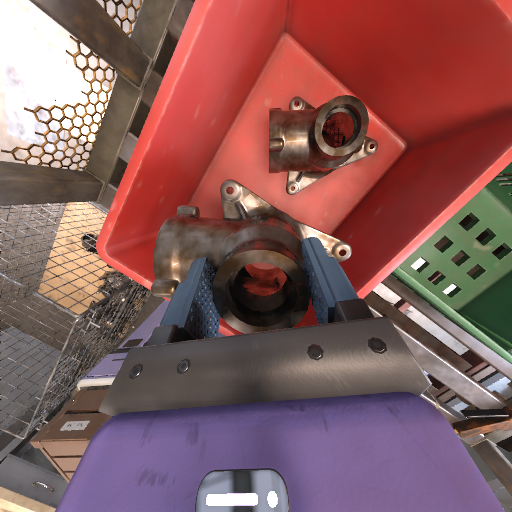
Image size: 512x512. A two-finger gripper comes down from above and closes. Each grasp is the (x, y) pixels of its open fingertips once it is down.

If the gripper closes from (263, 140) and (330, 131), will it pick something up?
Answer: Yes

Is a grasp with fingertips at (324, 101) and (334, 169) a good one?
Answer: Yes

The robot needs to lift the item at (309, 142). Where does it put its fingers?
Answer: [[321, 100], [321, 171]]

